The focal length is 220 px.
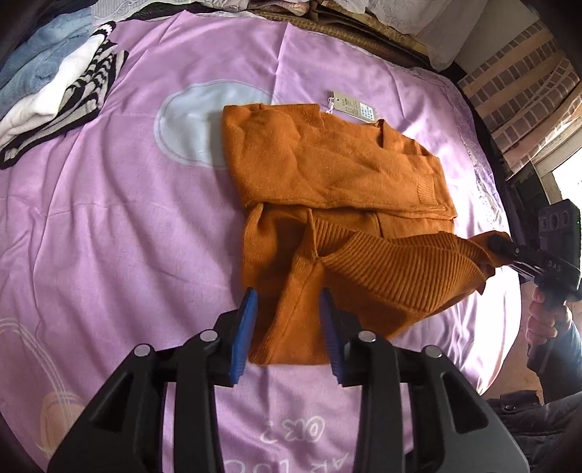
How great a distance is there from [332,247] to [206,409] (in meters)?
0.139

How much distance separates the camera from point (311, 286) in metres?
0.157

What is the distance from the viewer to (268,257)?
0.568ft

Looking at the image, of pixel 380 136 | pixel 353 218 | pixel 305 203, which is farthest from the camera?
pixel 380 136

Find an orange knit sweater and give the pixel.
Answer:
[327, 163]

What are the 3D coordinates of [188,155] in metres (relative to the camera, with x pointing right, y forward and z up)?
(-0.097, 0.191, 0.082)

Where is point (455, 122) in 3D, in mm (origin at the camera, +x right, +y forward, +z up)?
(460, 424, 323)

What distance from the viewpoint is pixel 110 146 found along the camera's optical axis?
0.166 m

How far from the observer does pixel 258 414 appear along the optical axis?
13.5 cm

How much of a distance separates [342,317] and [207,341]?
0.055 metres

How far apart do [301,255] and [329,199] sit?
0.066m

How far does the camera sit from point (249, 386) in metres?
0.142

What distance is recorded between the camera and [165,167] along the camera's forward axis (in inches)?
7.09

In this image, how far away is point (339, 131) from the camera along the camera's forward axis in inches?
9.45

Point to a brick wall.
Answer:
(519, 73)

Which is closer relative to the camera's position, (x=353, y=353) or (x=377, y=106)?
(x=353, y=353)

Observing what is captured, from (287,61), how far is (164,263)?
0.370 meters

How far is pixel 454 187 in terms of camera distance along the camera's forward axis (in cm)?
32.9
